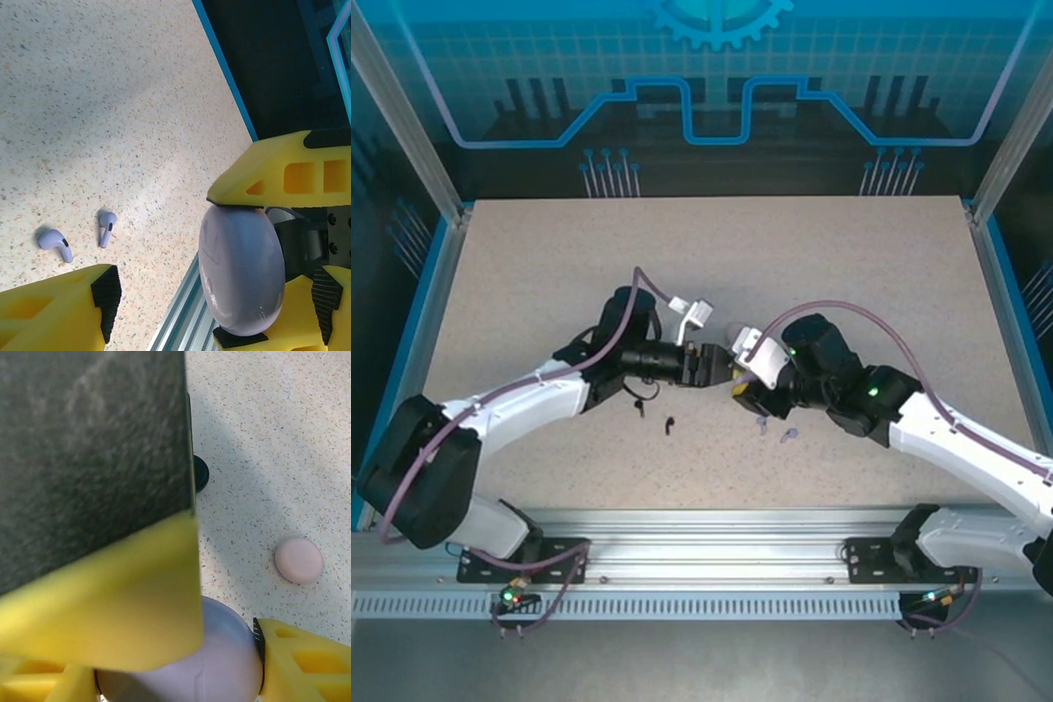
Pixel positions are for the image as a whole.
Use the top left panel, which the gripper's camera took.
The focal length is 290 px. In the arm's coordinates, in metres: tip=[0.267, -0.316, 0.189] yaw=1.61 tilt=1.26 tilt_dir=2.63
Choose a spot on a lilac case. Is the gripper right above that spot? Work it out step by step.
Lilac case: at (241, 278)
Going straight down, the gripper lands at: (216, 279)
Gap right in the picture ≈ -0.001 m
Gap up in the picture ≈ 0.000 m
Picture right, in the arm's axes = (cos(yaw), sin(yaw)) = (cos(1.61), sin(1.61)) = (-0.039, 0.999)
Picture up, in the arm's axes = (-sin(yaw), cos(yaw)) = (-0.999, -0.039)
Move = gap right * picture right + gap up * picture up = -0.001 * (-0.039, 0.999) + 0.000 * (-0.999, -0.039) = (0.000, -0.001) m
Goal = tip + move = (0.267, -0.316) + (0.000, -0.001) = (0.267, -0.317) m
Distance to move = sqrt(0.000^2 + (-0.001)^2) = 0.001 m
Lined up (within 0.02 m)? 0.001 < 0.02, so yes
